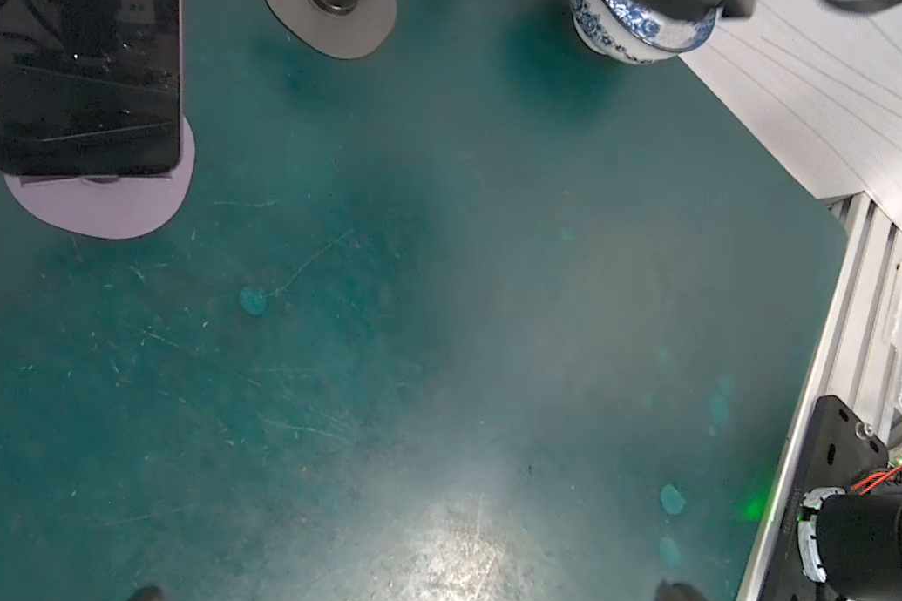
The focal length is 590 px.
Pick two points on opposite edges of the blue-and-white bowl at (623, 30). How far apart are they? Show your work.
Actual size ≈ 9.6 cm
Opposite edges: (573, 14), (702, 42)
Apparent size = √((702 - 573)² + (42 - 14)²) = 132 px
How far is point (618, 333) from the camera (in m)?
0.387
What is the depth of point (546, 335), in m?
0.365
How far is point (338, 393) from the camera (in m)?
0.307
